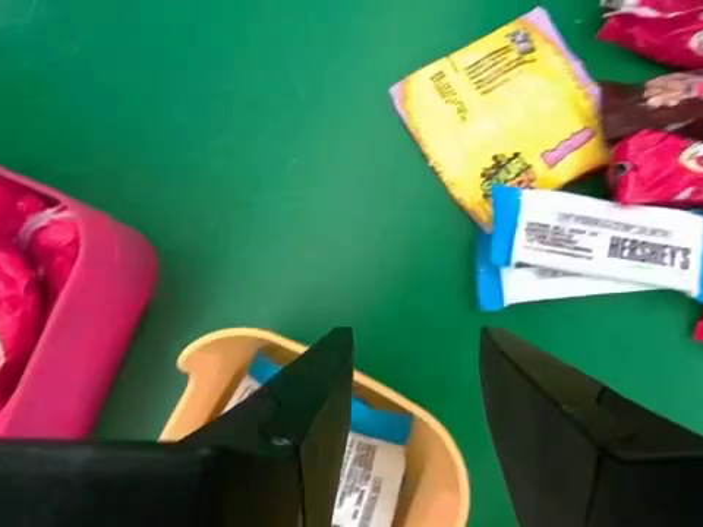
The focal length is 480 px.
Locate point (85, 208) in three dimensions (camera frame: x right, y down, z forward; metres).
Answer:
(-0.092, -0.019, 0.164)

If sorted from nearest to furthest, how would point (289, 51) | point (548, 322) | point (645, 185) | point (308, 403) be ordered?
1. point (308, 403)
2. point (645, 185)
3. point (548, 322)
4. point (289, 51)

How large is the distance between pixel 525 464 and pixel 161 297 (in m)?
0.182

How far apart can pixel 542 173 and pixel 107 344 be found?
19.2 centimetres

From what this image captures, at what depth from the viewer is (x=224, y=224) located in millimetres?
217

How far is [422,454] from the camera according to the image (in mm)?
176

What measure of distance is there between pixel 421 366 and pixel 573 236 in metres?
0.081

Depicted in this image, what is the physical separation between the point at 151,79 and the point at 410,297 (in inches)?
6.30

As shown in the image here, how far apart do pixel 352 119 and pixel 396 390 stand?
0.122m

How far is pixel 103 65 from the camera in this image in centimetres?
23.0

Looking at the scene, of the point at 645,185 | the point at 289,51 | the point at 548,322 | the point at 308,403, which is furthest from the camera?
the point at 289,51

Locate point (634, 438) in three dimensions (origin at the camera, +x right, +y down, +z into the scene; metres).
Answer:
(0.035, 0.022, 0.057)

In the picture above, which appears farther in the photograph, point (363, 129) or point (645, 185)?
point (363, 129)

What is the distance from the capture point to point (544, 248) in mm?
185

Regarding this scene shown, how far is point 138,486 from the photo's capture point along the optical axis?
37mm

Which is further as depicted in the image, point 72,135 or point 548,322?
point 72,135

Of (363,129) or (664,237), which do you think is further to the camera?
(363,129)

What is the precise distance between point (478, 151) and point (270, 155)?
9.2 centimetres

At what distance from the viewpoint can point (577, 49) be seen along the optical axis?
207mm

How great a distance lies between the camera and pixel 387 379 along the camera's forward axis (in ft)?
0.671

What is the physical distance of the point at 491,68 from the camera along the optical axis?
20.4 cm

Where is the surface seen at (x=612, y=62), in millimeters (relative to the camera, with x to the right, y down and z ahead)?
(114, -88, 205)

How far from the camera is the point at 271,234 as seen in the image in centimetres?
21.5
